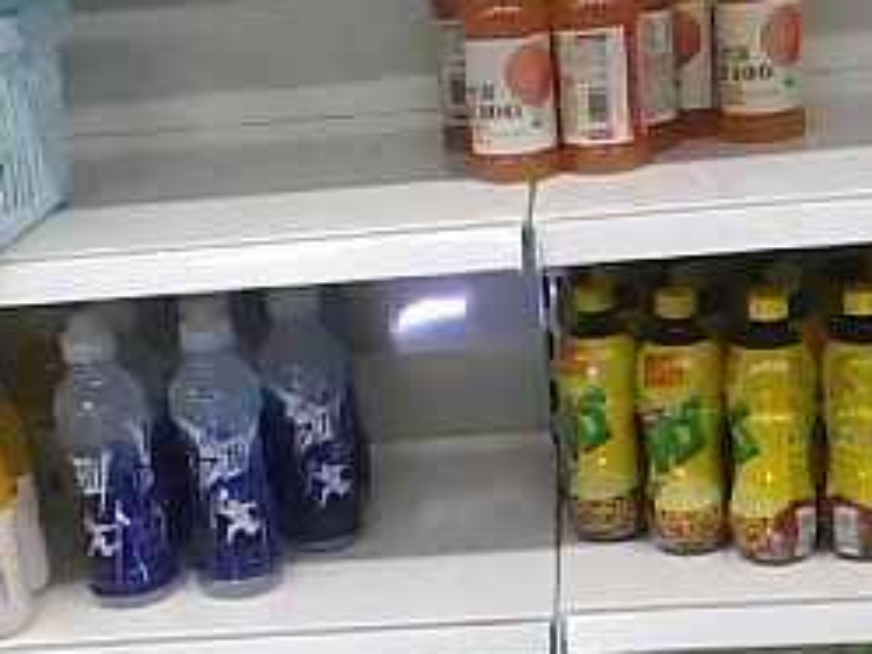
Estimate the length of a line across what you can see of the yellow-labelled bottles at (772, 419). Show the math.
Real size ≈ 20.9 cm
Edges: (772, 285), (772, 561)
Apparent size = 561 - 285 = 276 px
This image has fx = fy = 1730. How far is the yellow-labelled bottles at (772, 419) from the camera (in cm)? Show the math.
Distance from the camera = focal length · real size / apparent size = 1730 · 20.9 / 276 = 131.0 cm
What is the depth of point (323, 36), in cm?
146.9
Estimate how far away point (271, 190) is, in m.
1.321
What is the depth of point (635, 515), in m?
1.369
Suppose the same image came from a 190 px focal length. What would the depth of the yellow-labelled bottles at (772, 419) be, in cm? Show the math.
Distance from the camera = focal length · real size / apparent size = 190 · 20.9 / 276 = 14.4 cm
